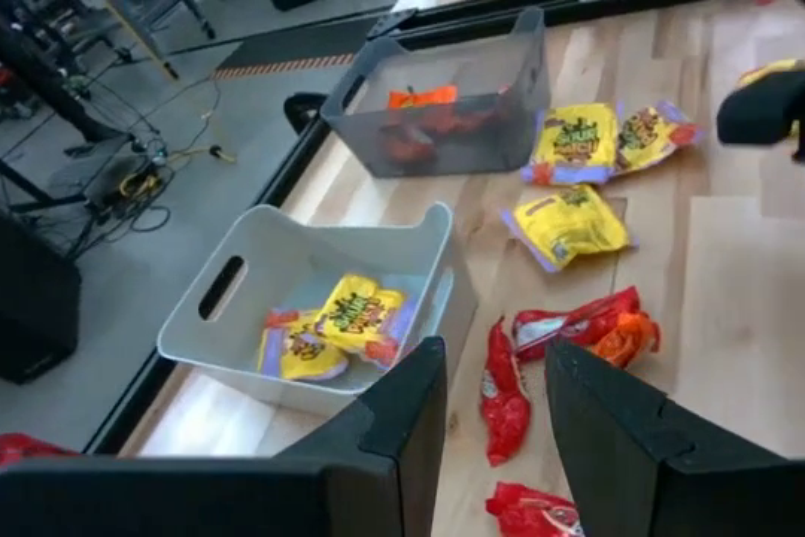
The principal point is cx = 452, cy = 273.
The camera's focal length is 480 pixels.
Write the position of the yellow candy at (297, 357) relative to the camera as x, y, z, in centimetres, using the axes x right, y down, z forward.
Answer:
(-11.9, 6.4, 36.8)
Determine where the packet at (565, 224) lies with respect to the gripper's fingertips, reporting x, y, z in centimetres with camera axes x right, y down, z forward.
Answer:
(7.1, -5.4, 24.0)
